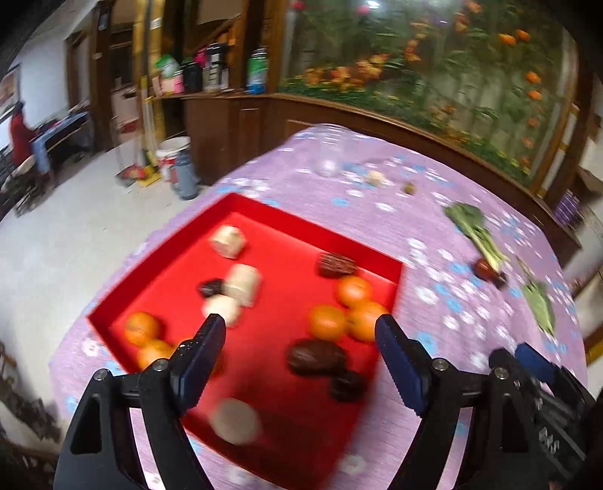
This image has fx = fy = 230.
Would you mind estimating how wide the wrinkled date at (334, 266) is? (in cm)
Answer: 2.5
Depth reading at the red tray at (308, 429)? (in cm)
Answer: 14.2
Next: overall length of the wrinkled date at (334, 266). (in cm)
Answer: 4.0
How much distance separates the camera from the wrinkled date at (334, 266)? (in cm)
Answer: 23.4
